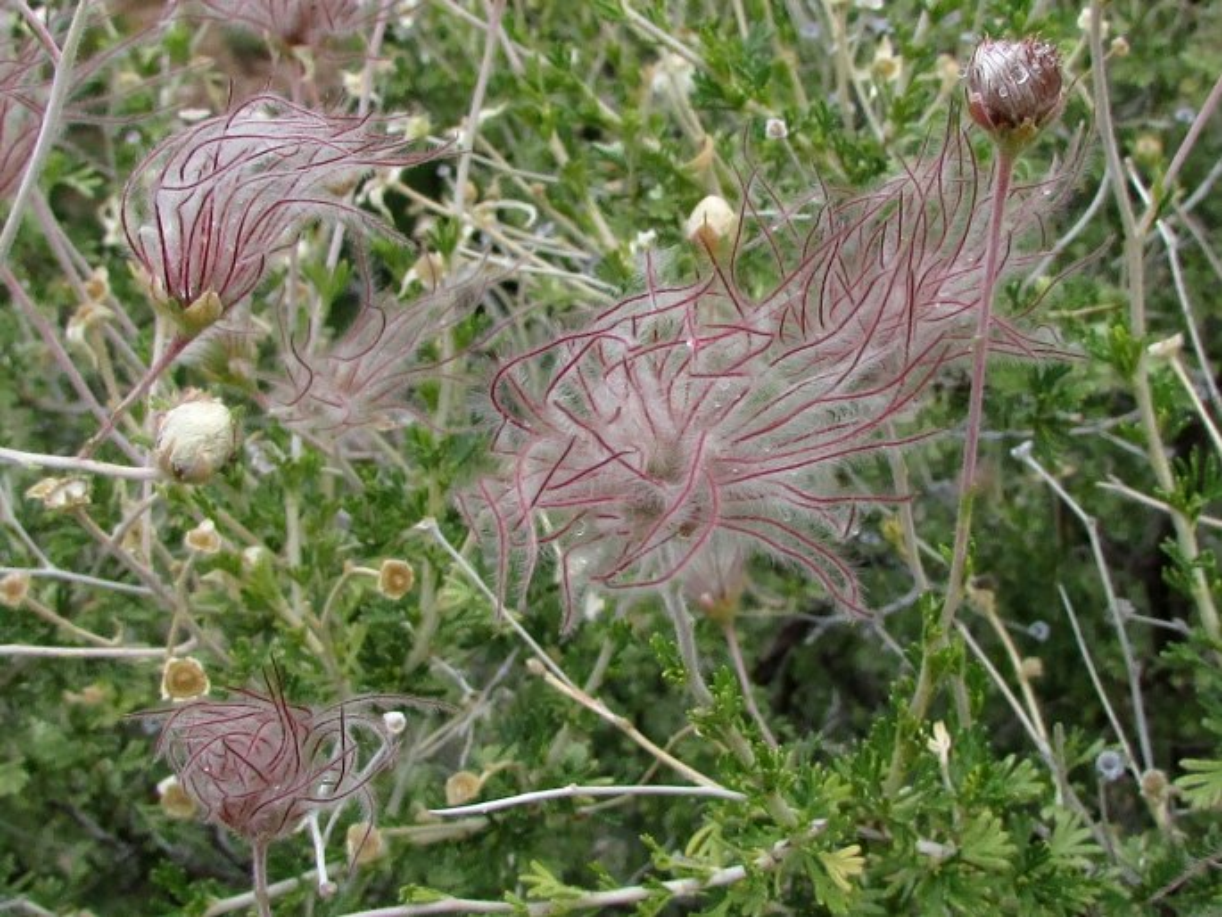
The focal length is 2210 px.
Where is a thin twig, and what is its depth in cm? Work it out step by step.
Pixel: (589, 791)
Edge pixels: (432, 809), (743, 794)
Size in the image = √((743 − 432)² + (809 − 794)²) = 311 px
Real size ≈ 3.5 cm
Distance from the camera = focal length × real size / size in the image = 2210 × 3.5 / 311 = 24.9 cm
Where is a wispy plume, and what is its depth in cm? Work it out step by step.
Pixel: (748, 393)
Edge pixels: (496, 559), (1064, 184)
Size in the image = √((1064 − 496)² + (559 − 184)²) = 681 px
Real size ≈ 7.4 cm
Distance from the camera = focal length × real size / size in the image = 2210 × 7.4 / 681 = 24.0 cm
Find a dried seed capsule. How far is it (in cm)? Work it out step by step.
Pixel: (1014, 88)
Edge pixels: (1008, 148), (1019, 41)
Size in the image = √((1019 − 1008)² + (148 − 41)²) = 108 px
Real size ≈ 1.0 cm
Distance from the camera = focal length × real size / size in the image = 2210 × 1.0 / 108 = 20.5 cm
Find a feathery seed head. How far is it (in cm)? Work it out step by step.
Pixel: (243, 198)
Edge pixels: (140, 263), (368, 120)
Size in the image = √((368 − 140)² + (263 − 120)²) = 269 px
Real size ≈ 3.0 cm
Distance from the camera = focal length × real size / size in the image = 2210 × 3.0 / 269 = 24.6 cm
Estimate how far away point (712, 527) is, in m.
0.231
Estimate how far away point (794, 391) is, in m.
0.237
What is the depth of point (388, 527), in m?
0.285
